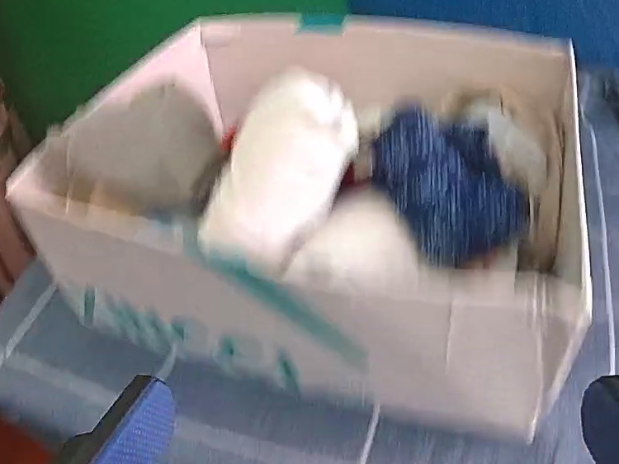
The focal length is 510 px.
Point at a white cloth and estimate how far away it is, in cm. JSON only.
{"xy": [295, 142], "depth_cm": 20.8}
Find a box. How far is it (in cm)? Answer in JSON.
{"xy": [474, 351], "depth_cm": 19.0}
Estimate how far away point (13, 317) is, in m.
0.29
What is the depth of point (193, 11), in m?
0.55
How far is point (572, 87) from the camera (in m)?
0.28
